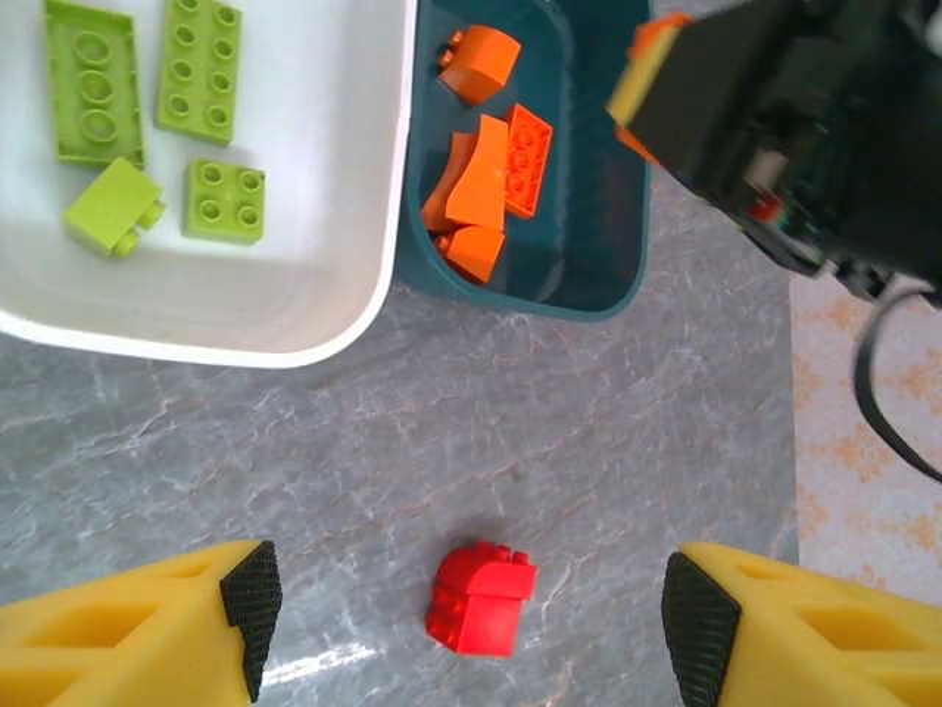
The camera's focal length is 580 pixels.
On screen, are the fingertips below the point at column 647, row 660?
No.
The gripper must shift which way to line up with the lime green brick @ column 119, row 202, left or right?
Relative to the gripper, the lime green brick @ column 119, row 202 is on the left.
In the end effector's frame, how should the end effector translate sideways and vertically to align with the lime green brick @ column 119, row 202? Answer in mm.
To center the lime green brick @ column 119, row 202 on the tool axis, the gripper moves 137 mm left and 28 mm up.
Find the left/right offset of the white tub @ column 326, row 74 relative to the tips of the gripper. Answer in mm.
The arm's lateral step to align the jaws with the white tub @ column 326, row 74 is 78 mm left.
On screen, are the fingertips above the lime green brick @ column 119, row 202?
No.
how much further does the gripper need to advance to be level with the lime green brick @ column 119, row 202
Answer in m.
The remaining forward travel before the fingers are even with the lime green brick @ column 119, row 202 is 0.154 m.
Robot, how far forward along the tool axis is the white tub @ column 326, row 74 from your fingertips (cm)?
Ignoring sideways offset, the white tub @ column 326, row 74 is ahead of the fingertips along the tool axis by 26.7 cm.
